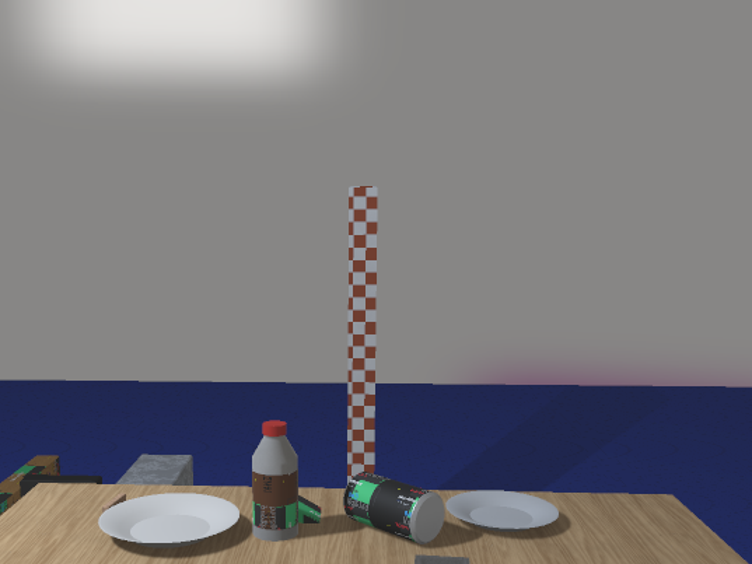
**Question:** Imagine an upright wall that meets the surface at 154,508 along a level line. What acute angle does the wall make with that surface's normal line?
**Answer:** 24 deg

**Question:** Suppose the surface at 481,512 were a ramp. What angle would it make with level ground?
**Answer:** 3 deg

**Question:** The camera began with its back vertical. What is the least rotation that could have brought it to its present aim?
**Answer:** 5 deg

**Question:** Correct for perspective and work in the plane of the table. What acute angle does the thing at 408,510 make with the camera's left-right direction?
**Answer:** 42 deg

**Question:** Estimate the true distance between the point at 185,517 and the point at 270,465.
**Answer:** 17.0 cm

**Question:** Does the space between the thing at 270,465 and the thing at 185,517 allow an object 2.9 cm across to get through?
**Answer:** No

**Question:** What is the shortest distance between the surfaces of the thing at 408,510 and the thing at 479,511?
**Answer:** 3.4 cm

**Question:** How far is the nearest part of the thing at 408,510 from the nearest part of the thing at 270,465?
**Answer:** 6.2 cm

